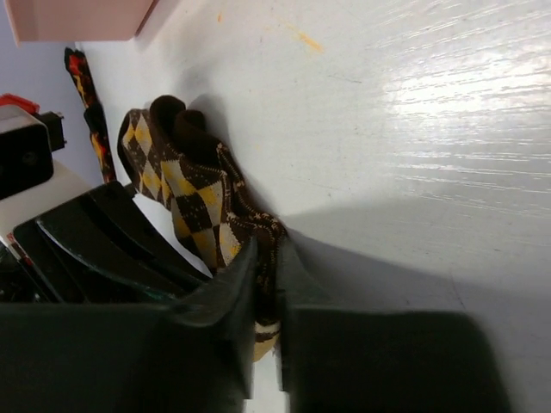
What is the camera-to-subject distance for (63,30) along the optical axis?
9.49 inches

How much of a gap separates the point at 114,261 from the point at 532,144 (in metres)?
0.187

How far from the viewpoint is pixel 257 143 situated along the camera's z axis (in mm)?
158

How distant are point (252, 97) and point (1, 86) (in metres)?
0.684

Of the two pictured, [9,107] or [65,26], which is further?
[65,26]

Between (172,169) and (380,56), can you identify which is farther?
(172,169)

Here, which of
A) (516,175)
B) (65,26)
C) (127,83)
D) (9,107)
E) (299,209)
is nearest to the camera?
(516,175)

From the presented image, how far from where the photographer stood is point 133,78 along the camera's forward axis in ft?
1.055

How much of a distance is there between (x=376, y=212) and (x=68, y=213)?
16.9 centimetres

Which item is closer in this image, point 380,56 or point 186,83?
point 380,56

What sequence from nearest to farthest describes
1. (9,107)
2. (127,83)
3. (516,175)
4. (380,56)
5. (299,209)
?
(516,175), (380,56), (299,209), (9,107), (127,83)

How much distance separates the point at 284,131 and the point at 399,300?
77 millimetres

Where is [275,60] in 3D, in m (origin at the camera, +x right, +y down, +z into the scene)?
(-0.003, -0.057, 0.134)

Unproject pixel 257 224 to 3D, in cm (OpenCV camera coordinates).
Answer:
(-1.1, 0.9, 15.4)

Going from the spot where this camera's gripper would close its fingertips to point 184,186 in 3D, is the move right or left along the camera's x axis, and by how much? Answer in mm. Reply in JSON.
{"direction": "left", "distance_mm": 49}

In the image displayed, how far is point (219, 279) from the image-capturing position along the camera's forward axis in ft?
0.316

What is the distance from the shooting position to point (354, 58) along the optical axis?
0.102m

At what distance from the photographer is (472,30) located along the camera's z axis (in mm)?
74

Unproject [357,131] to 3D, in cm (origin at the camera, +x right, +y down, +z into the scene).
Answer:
(2.4, -2.3, 10.6)

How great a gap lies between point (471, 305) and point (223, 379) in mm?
65

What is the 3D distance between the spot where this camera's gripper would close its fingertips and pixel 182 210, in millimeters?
75

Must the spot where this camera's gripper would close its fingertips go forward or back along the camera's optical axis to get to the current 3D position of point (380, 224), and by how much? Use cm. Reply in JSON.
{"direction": "back", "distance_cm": 4.3}

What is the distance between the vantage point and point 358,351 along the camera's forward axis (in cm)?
3.1

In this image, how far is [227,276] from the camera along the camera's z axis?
9.8cm

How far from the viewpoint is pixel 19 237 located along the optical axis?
17.7 cm

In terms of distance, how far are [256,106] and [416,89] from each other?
0.080m

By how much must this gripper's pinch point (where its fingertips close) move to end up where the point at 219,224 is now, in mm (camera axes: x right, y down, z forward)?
(-27, -8, 26)
